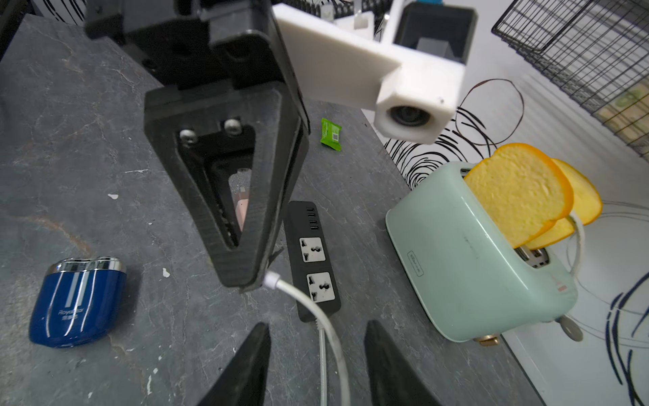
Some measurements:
Q: how much to nudge the hand left or right for the black power strip at <314, 279>
Use millimetres.
A: 7 mm left
Q: How much does the wrist need to advance for the fingertips to be even with the black power strip at <314, 279>, in millimetres?
A: 161 mm
